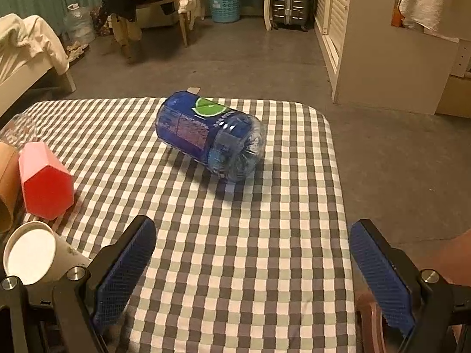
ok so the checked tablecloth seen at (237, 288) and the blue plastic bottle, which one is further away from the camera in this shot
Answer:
the blue plastic bottle
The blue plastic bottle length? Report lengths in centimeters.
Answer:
about 12.4 centimeters
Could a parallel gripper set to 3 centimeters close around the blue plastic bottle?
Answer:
no
